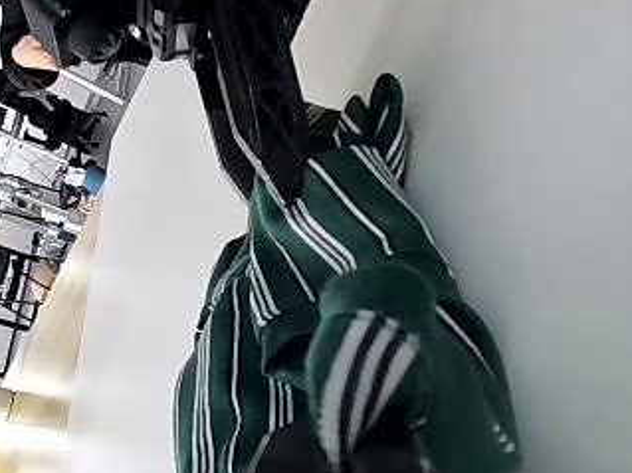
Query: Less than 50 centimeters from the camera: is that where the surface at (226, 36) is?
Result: yep
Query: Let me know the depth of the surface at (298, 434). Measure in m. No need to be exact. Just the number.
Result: 0.07
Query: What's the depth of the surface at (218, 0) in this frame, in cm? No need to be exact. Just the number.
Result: 25
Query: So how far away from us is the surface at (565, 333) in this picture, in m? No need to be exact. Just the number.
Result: 0.16
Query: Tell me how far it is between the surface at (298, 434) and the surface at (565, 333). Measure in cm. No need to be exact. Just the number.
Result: 11
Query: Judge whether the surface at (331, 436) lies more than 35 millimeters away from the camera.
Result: yep
